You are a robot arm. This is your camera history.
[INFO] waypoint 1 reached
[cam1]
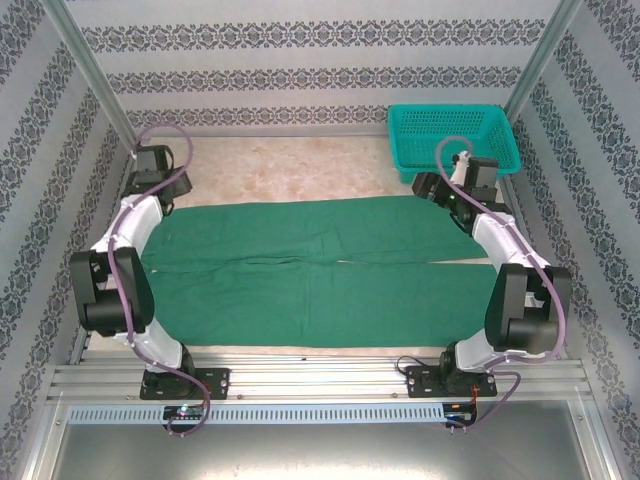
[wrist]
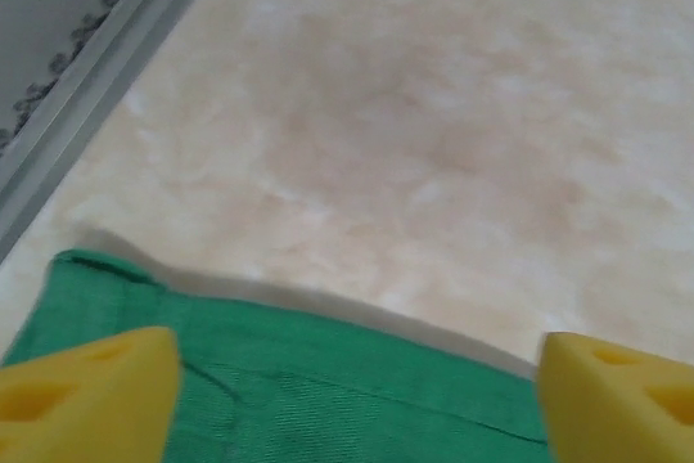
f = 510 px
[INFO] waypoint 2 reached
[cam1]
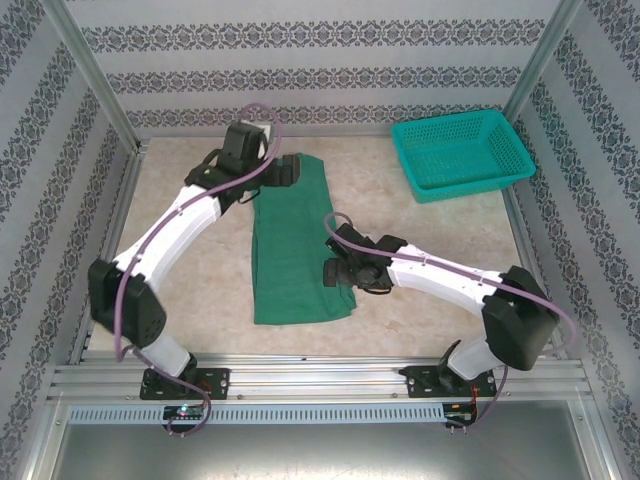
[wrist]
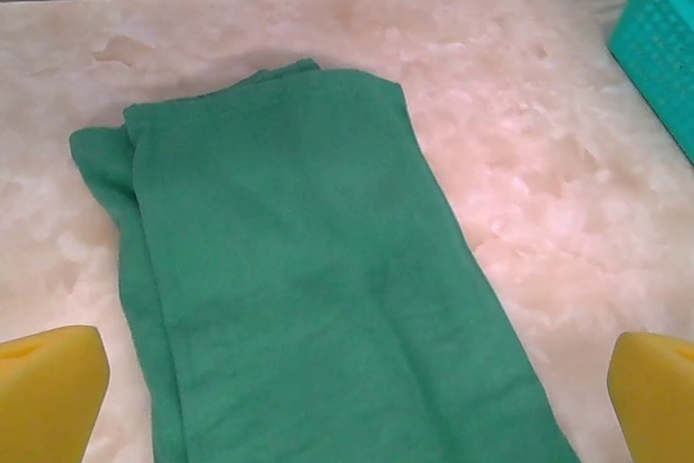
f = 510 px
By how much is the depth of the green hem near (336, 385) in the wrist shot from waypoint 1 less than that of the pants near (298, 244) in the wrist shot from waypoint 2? 123 mm
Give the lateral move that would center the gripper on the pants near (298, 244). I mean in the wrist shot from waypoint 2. 40 mm left
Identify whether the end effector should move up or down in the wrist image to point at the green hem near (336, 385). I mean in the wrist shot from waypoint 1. down
